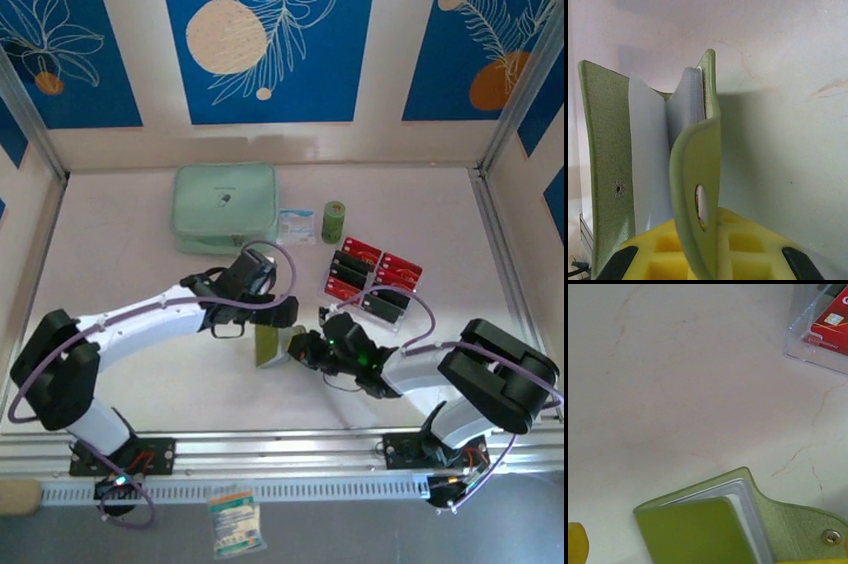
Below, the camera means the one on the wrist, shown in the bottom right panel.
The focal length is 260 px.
Input: Find: distance between gripper tips and the card holder located at (698, 548). Round it. Say it as you would aloud.
Output: Five centimetres.
